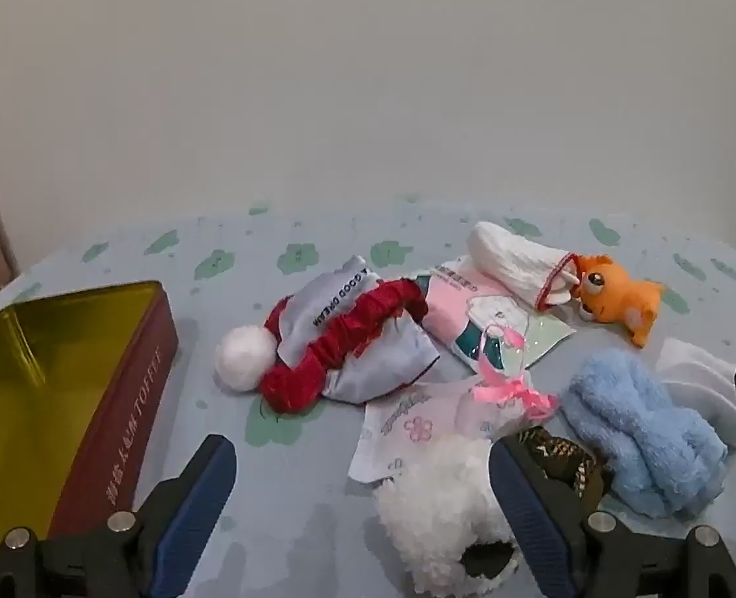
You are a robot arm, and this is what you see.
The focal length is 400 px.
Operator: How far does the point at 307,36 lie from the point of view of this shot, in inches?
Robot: Maybe 16.9 in.
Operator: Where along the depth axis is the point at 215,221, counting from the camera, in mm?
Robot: It's roughly 527 mm from the lens.
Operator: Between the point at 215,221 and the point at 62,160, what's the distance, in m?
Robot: Close to 0.335 m.
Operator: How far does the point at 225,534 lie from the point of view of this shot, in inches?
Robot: Roughly 6.0 in from the viewpoint.
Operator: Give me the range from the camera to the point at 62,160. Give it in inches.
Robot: Maybe 20.1 in.
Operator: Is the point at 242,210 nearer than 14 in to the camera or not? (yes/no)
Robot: No
